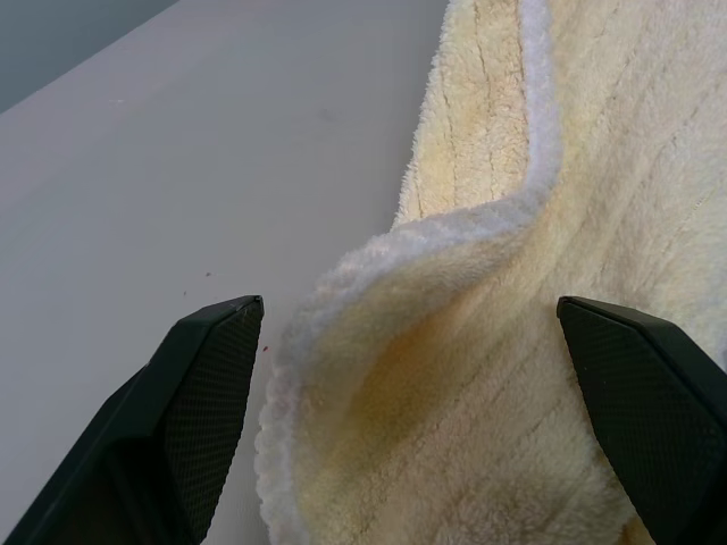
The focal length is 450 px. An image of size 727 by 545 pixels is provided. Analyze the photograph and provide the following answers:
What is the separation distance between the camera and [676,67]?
0.368 feet

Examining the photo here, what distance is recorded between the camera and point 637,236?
0.100 meters

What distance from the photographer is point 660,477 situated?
6.8cm

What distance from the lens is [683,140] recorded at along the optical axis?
104 mm

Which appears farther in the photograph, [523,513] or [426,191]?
[426,191]

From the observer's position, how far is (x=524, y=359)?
0.098 meters

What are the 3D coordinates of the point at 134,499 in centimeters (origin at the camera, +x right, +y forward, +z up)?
(-3.0, 5.8, -2.9)

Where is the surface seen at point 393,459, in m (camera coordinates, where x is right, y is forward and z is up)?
(0.007, 0.095, -0.039)

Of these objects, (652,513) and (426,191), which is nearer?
(652,513)

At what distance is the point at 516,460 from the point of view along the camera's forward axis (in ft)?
0.290

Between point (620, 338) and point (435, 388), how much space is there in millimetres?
38

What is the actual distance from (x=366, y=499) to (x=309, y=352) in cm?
3.5

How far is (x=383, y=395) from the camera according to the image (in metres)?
0.096

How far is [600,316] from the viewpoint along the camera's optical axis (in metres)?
0.084

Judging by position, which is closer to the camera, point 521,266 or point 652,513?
point 652,513

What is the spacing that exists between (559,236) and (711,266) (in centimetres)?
3.1

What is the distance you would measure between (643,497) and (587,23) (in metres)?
0.123

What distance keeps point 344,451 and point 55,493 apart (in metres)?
0.053

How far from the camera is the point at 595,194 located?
4.18 inches

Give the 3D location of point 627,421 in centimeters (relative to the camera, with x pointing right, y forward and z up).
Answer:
(4.5, 7.6, -2.5)
